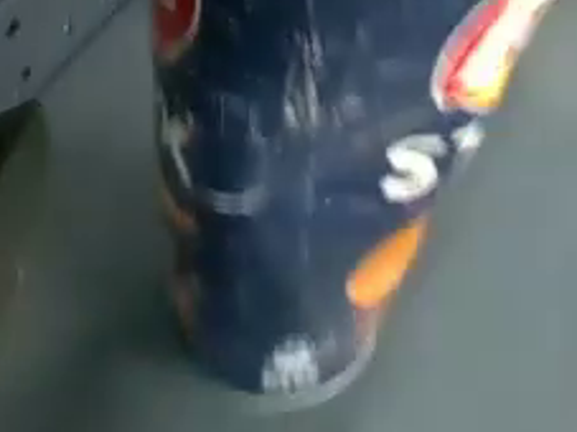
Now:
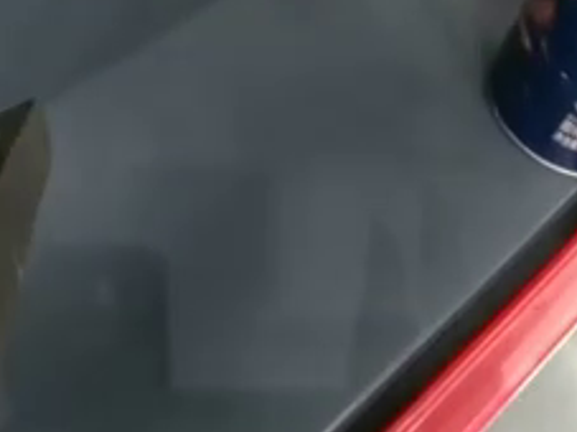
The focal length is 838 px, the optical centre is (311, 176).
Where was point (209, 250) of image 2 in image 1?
out of view
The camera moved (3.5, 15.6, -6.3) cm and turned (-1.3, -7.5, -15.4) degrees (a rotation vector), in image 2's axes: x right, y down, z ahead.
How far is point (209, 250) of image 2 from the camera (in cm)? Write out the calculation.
Match in image 1: out of view, so can't triangulate
Depth by eye ≈ 24.8 cm
